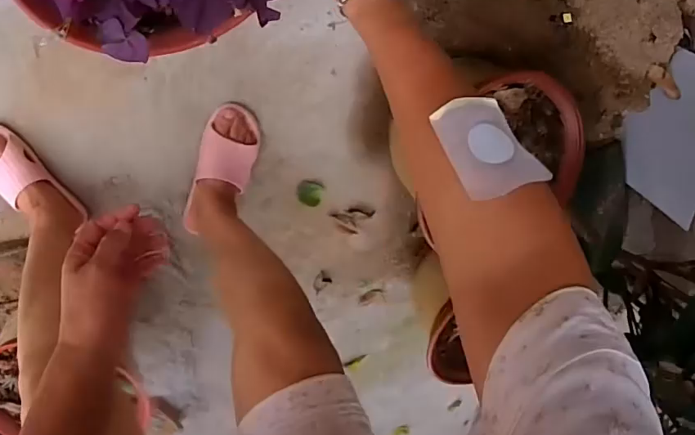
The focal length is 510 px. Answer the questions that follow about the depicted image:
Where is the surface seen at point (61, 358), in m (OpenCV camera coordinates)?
(-0.209, 0.108, 0.323)

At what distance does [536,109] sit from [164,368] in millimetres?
936

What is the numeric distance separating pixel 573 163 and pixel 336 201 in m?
0.47

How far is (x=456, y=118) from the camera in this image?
0.30m

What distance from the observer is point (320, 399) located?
483 millimetres

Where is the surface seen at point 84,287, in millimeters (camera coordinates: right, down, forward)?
(-207, 57, 360)

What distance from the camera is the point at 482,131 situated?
0.29 m

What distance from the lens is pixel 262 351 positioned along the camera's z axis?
1.731 ft

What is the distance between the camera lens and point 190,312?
3.312 feet

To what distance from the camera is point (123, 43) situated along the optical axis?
422mm

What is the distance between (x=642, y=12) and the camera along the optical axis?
0.73 m

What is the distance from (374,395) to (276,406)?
1.07 meters

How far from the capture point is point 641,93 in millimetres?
841

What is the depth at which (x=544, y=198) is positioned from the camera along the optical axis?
10.55 inches

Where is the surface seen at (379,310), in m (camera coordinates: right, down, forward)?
(0.087, 0.237, 1.279)
